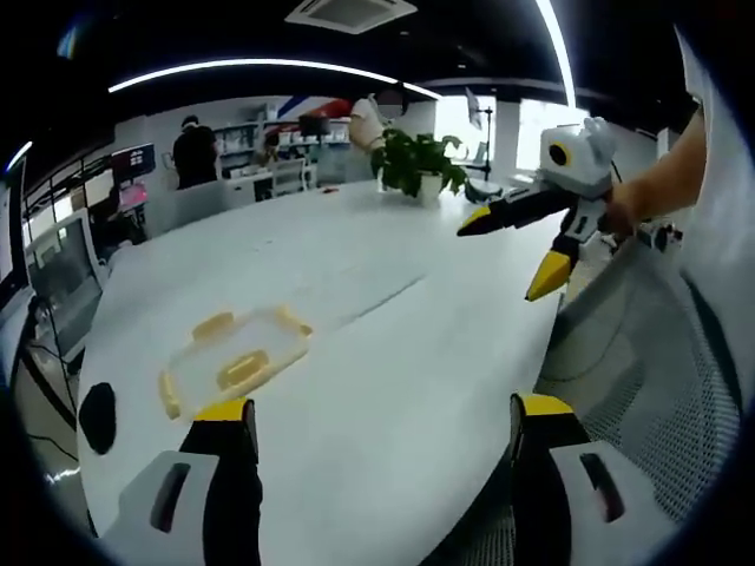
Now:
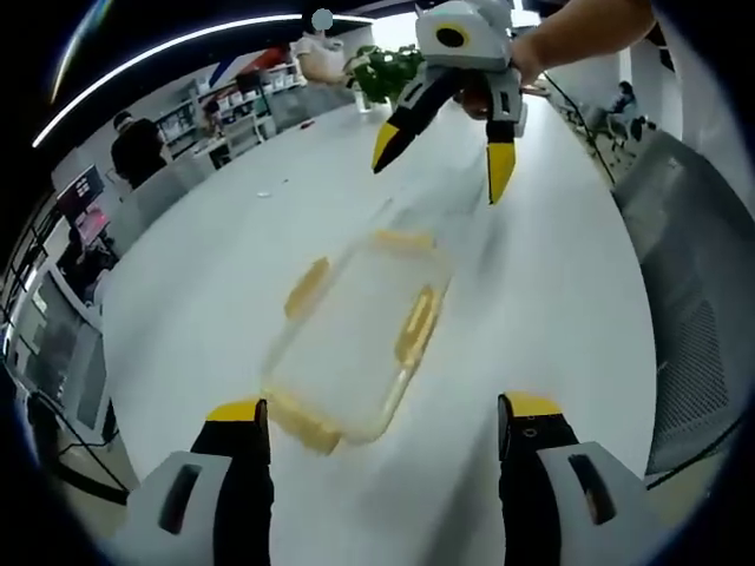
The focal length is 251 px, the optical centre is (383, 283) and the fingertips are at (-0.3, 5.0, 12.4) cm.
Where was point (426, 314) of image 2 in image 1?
[253, 369]
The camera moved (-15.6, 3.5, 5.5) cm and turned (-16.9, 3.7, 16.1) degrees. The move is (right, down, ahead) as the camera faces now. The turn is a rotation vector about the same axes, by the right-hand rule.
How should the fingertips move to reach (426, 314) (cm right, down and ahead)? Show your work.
In image 1: (253, 369)
Lens distortion: too large to triangulate
Estimated depth ≈ 16.9 cm
Right of the camera = (x - centre x) × depth / focal length = (426 - 383) × 16.9 / 251 = 2.9 cm
Down from the camera = (y - centre y) × depth / focal length = (314 - 283) × 16.9 / 251 = 2.1 cm
From the fingertips = (right, down, depth) - fingertips = (2.9, 2.1, 16.9) - (-0.3, 5.0, 12.4) = (3.2, -2.9, 4.5) cm
Would closing now pinch that exact spot? no
